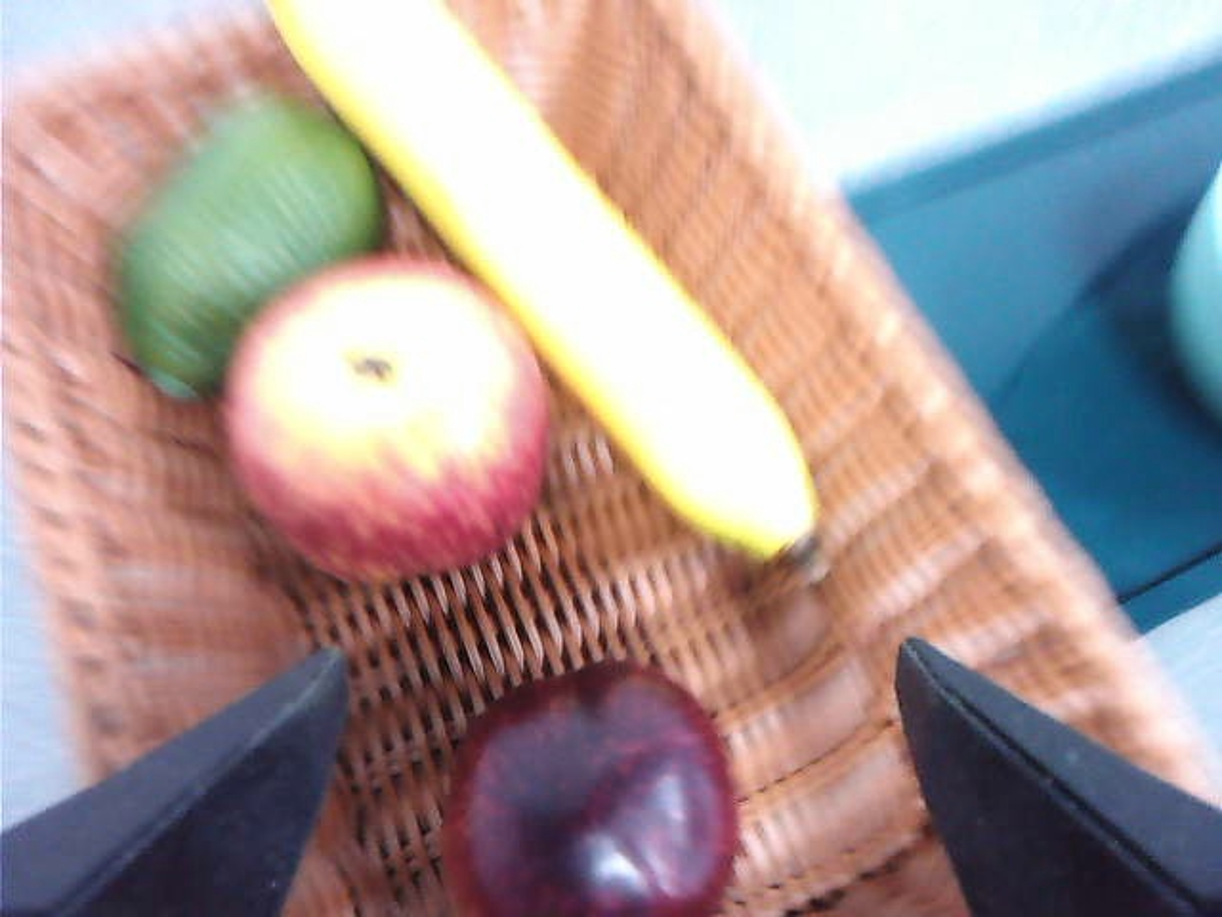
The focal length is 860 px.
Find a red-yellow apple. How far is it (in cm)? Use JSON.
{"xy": [386, 413], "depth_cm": 17.4}
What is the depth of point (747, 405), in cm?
20.8
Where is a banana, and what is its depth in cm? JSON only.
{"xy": [556, 287], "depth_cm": 21.3}
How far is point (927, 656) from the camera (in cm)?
11.4
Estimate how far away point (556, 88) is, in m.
0.268
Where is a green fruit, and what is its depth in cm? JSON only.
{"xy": [245, 237], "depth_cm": 20.7}
